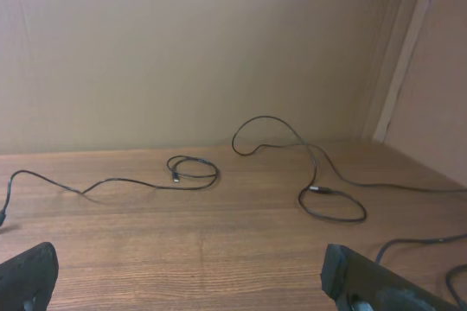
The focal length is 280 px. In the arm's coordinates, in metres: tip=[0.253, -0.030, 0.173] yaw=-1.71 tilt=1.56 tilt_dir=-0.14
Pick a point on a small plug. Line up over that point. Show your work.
Small plug: at (0, 216)
Spot straight below the gripper: below the image
Error right in the image ≈ -0.267 m
Error up in the image ≈ 0.233 m
Image right, in the arm's axes = (cos(yaw), sin(yaw)) = (cos(-1.71), sin(-1.71)) = (-0.139, -0.990)
Image up, in the arm's axes = (-sin(yaw), cos(yaw)) = (0.990, -0.139)
Move = error right × image right + error up × image up = -0.267 × (-0.139, -0.990) + 0.233 × (0.990, -0.139) = (0.268, 0.232) m
New position = tip + move = (0.253, -0.030) + (0.268, 0.232) = (0.521, 0.202) m
Distance to move = √(0.268² + 0.232²) = 0.354 m
Lined up to begin with (within 0.02 m)? 0.354 ≥ 0.02, so no
